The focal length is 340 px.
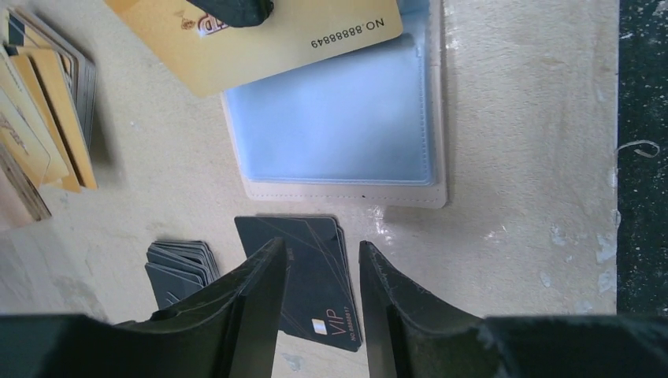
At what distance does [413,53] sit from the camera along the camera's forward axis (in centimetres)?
12.1

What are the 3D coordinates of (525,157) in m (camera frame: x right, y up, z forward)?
(0.070, 0.013, 0.126)

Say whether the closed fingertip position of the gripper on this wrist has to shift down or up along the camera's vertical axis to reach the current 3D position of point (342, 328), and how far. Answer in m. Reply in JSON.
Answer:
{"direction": "down", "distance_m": 0.057}

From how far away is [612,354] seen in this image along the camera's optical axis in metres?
0.031

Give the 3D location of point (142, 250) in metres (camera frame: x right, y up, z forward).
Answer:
(-0.153, -0.046, 0.261)

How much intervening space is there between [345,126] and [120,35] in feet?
0.469

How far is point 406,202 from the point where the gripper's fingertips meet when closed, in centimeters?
4.3

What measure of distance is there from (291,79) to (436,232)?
0.093 meters

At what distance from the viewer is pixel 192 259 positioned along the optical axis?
8.77 inches

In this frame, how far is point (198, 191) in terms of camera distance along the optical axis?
20.8 centimetres

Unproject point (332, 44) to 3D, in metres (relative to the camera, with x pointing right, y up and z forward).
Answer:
(-0.002, 0.048, 0.110)

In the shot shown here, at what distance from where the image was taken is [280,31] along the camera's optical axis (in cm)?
10.8

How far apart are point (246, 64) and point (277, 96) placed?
33mm

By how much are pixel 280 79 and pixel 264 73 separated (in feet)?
0.087

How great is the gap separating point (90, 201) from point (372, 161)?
0.244 m

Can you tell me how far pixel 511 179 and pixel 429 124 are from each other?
0.126 feet

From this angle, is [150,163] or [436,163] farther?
[150,163]

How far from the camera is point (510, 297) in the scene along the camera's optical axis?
0.150 meters

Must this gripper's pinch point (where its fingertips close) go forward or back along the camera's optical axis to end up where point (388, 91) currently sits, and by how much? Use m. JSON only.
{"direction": "back", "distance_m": 0.019}

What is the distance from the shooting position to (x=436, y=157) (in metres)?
0.138

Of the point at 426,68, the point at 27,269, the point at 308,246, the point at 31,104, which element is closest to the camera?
the point at 426,68

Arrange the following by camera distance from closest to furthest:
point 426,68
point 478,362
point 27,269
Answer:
point 478,362 < point 426,68 < point 27,269

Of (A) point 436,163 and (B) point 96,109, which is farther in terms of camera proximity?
(B) point 96,109

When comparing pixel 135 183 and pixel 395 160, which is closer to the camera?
pixel 395 160

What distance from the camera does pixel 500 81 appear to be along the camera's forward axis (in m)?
0.120

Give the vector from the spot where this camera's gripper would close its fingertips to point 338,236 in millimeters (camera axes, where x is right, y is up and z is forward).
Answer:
(7, 1, 26)

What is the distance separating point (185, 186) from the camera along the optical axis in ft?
0.693
